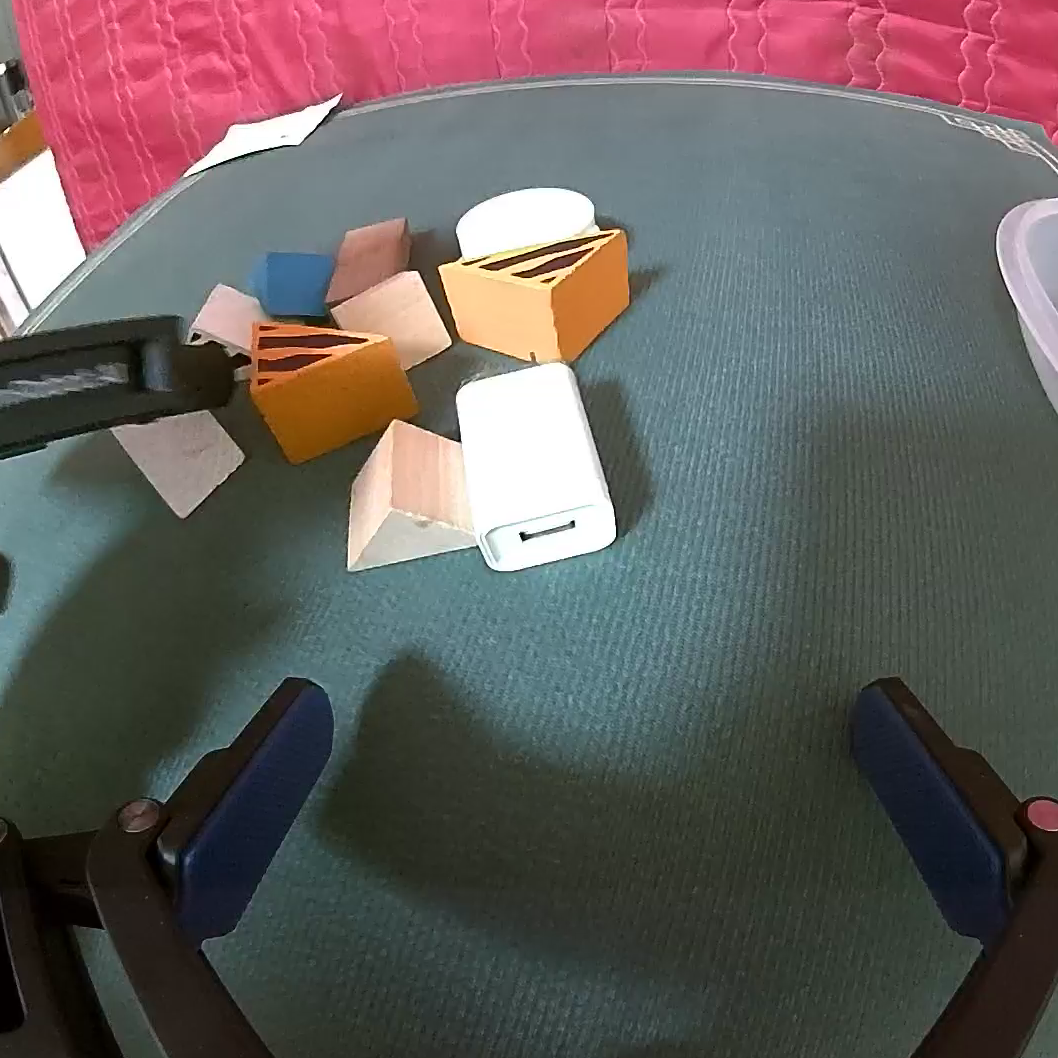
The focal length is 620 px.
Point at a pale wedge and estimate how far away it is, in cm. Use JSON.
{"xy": [404, 496], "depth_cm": 13.5}
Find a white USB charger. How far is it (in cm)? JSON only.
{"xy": [534, 461], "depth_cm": 13.5}
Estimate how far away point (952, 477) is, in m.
0.14
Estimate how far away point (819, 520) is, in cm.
14.1
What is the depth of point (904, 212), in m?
0.24
